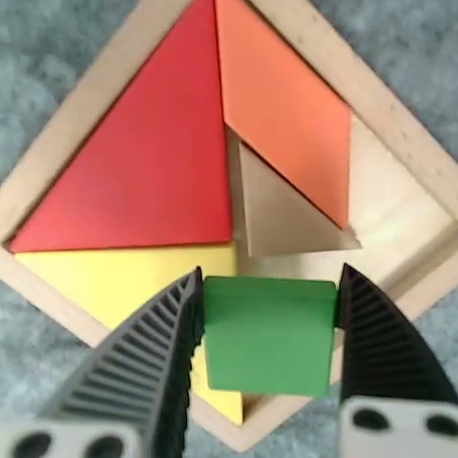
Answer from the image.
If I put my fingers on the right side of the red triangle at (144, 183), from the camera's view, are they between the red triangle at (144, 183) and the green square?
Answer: Yes.
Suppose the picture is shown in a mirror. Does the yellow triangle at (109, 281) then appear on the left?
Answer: No.
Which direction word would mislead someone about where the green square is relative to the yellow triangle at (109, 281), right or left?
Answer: Left.
